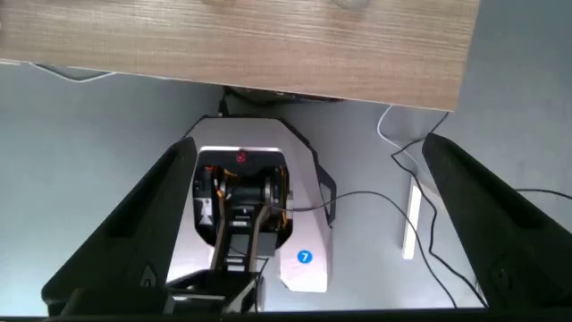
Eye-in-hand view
(1) Distance of the surface at column 479, row 39 from the lens?
Solution: 37.5 inches
(2) the depth at the surface at column 112, row 149?
Solution: 43.1 inches
(3) the depth at the surface at column 104, row 80?
Solution: 41.4 inches
(4) Quick one: depth of the surface at column 353, row 213?
Solution: 44.5 inches
(5) depth of the surface at column 519, row 145
Solution: 38.6 inches
(6) How far is the surface at column 519, row 145 to the surface at column 104, row 80?
Solution: 57.8 inches
(7) Tell me the distance from the viewpoint to the surface at column 435, row 122.
Solution: 41.1 inches
